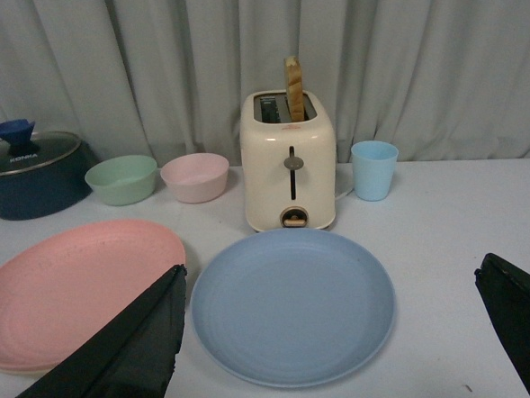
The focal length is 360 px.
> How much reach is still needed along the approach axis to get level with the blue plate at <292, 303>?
214 mm
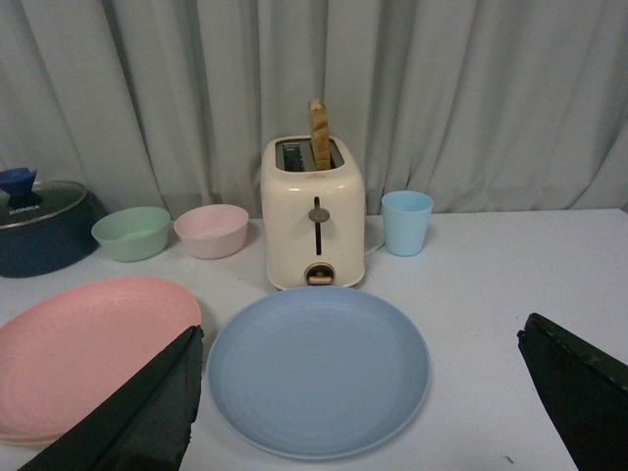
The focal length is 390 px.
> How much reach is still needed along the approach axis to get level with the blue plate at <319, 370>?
211 mm
